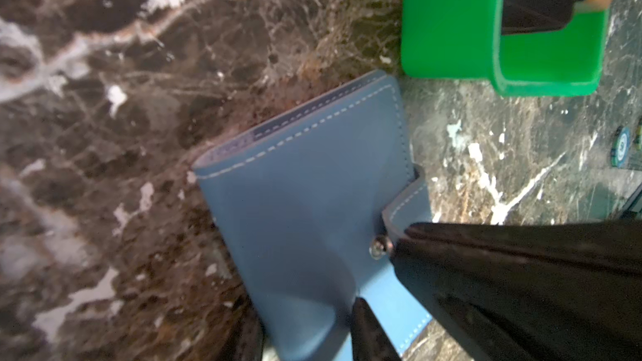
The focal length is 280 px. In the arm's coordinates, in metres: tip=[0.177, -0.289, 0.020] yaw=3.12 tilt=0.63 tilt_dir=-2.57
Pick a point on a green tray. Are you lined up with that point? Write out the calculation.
Green tray: at (454, 45)
Where the gripper would land if lowered straight down: (301, 315)
Error right in the image ≈ 0.046 m
Error up in the image ≈ 0.083 m
Image right, in the arm's axes = (cos(yaw), sin(yaw)) = (cos(3.12), sin(3.12)) = (-1.000, 0.022)
Image up, in the arm's axes = (-sin(yaw), cos(yaw)) = (-0.022, -1.000)
Move = error right * image right + error up * image up = 0.046 * (-1.000, 0.022) + 0.083 * (-0.022, -1.000) = (-0.048, -0.082) m
Goal = tip + move = (0.177, -0.289) + (-0.048, -0.082) = (0.129, -0.371) m
Distance to move = sqrt((-0.048)^2 + (-0.082)^2) = 0.095 m
Lined up (within 0.02 m)? 0.095 >= 0.02, so no
